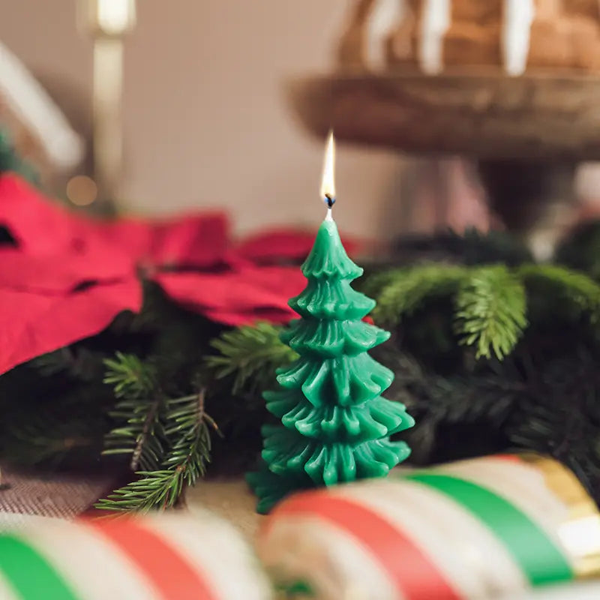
**Which of the two, the candle flame at column 329, row 171 or the christmas tree candle at column 328, row 382, is bigger when measured along its longest axis?**
the christmas tree candle

**distance from the candle flame at column 329, row 171 to the christmas tree candle at column 328, row 382?**
75 mm

**Please tell me the depth of the christmas tree candle at column 328, row 382 as seen from the camera.**
412 mm

